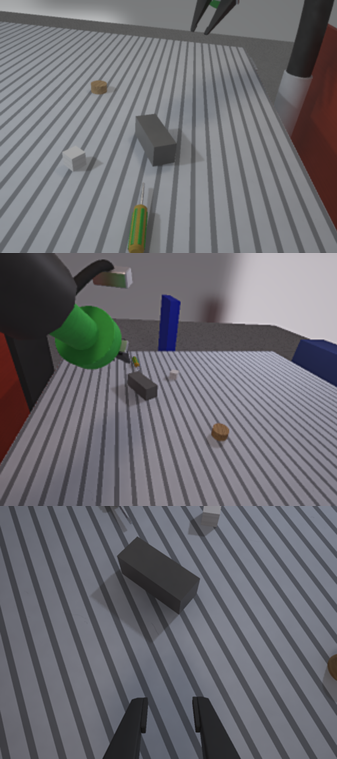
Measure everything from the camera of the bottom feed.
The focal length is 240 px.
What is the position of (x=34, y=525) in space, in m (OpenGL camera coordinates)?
(-0.220, 0.176, -0.403)

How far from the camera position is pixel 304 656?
331 millimetres

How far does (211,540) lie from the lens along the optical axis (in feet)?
1.297

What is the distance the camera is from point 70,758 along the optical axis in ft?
0.939

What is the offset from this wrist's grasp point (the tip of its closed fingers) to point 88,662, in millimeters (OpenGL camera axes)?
(-107, -4, -196)

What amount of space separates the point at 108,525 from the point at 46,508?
113 mm

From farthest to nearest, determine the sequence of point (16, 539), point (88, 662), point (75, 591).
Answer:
point (16, 539)
point (75, 591)
point (88, 662)

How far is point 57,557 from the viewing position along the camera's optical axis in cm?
38.2

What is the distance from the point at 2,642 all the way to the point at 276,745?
0.379m

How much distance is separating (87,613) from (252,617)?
238 millimetres

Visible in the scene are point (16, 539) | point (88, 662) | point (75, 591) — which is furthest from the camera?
point (16, 539)

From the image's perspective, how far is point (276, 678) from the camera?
1.052ft

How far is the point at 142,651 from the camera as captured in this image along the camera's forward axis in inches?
13.04

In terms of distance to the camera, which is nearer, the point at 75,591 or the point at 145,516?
the point at 75,591

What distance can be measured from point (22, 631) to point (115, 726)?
0.185 metres

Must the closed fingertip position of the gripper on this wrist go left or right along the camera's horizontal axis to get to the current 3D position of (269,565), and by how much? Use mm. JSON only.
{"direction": "right", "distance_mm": 157}

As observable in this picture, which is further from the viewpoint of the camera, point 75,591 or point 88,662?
point 75,591

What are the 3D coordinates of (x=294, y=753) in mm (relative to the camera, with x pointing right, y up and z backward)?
(149, -144, -290)

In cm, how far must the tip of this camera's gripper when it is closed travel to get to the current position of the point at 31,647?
27.6

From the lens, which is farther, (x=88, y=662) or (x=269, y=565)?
(x=269, y=565)

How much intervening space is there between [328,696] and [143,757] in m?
0.245

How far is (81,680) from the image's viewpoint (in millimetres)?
317

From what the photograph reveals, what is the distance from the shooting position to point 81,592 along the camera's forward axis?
1.184 feet

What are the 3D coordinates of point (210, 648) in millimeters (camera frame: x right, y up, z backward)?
(57, -22, -333)

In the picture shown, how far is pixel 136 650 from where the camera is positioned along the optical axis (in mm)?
332

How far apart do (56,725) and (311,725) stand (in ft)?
1.025
